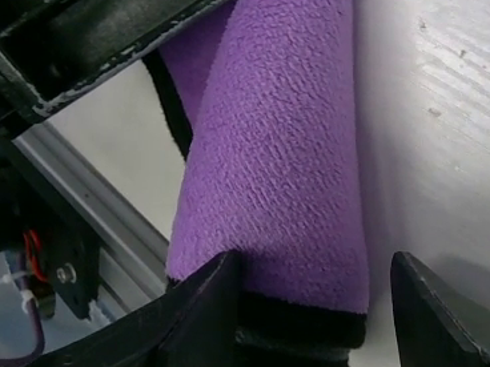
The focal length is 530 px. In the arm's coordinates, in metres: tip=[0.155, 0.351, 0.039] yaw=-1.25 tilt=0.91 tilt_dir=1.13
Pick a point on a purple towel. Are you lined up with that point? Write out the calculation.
Purple towel: at (262, 69)
Where the gripper would land if lowered vertically: (314, 264)
Gap right in the picture: about -0.015 m
Gap up in the picture: about 0.053 m
Picture right, in the arm's axes = (cos(yaw), sin(yaw)) = (cos(-1.25), sin(-1.25)) = (0.315, -0.949)
Picture up, in the arm's axes = (-sin(yaw), cos(yaw)) = (0.949, 0.315)
Move = gap right * picture right + gap up * picture up = -0.015 * (0.315, -0.949) + 0.053 * (0.949, 0.315) = (0.046, 0.031) m
New position = tip + move = (0.155, 0.351) + (0.046, 0.031) = (0.201, 0.382) m
Distance to move = sqrt(0.046^2 + 0.031^2) = 0.055 m
Lined up (within 0.02 m)? 0.055 >= 0.02, so no
